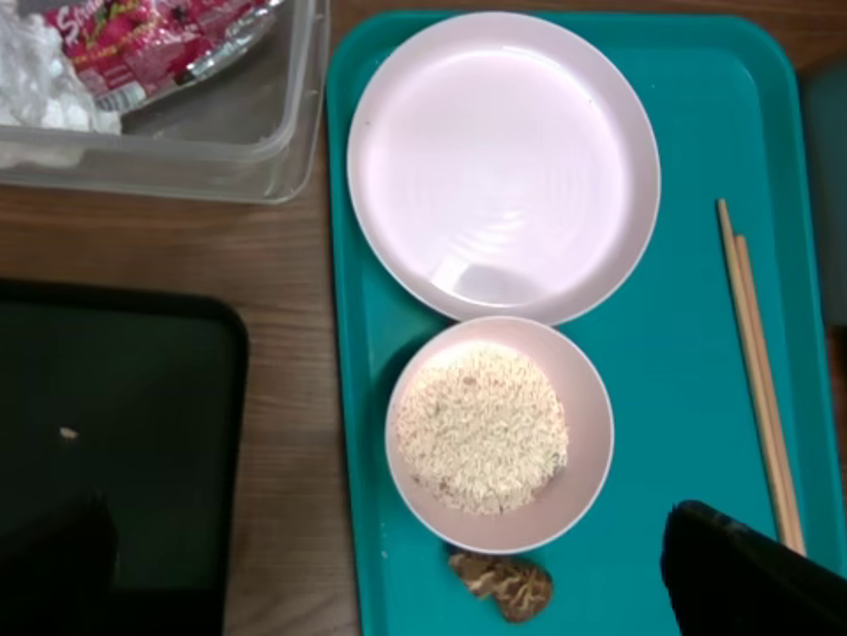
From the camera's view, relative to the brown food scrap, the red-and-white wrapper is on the left.
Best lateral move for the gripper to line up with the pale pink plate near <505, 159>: right.
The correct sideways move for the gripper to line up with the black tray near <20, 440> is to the left.
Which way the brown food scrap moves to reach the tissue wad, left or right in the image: left.
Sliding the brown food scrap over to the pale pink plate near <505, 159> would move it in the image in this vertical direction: up.
